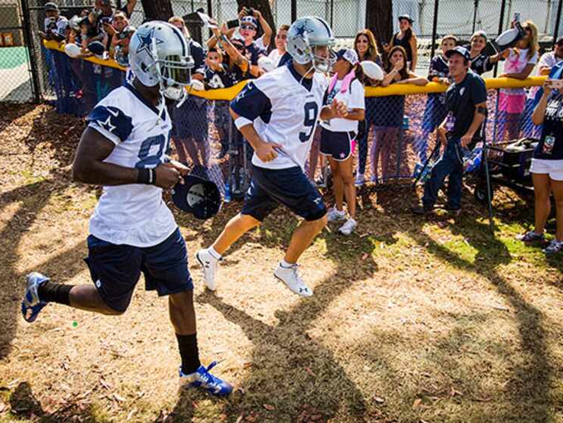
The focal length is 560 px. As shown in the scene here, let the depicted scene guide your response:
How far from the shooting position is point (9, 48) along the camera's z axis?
2453 centimetres

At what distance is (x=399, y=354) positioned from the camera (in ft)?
13.5

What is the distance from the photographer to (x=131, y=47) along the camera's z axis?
313 centimetres

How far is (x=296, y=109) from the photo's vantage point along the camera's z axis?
4482 millimetres

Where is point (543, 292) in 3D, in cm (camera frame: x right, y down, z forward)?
(237, 73, 507)

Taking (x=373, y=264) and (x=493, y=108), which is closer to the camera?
(x=373, y=264)

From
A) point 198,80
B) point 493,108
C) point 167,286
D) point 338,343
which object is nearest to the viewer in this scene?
point 167,286

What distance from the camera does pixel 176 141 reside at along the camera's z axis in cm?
740

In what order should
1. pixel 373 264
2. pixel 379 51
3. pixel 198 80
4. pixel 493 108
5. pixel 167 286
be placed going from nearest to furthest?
pixel 167 286 → pixel 373 264 → pixel 198 80 → pixel 493 108 → pixel 379 51

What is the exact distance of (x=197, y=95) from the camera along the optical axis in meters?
6.81

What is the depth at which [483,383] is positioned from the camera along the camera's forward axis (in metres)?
3.80

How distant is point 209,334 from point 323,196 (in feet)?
11.3

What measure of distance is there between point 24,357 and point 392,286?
312cm

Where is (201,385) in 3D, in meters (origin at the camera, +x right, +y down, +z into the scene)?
(-0.53, 1.14, 3.67)

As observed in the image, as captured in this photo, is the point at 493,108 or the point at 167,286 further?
the point at 493,108

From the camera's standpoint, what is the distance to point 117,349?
4.14m

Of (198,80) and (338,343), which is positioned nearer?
(338,343)

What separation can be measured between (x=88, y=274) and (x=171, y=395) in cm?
207

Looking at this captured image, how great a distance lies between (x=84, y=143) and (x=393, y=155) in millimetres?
5663

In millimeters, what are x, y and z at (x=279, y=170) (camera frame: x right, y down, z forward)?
(-13, -335, 4531)

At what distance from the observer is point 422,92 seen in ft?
24.2

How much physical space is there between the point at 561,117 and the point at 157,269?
435 cm

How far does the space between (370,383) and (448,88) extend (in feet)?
15.5
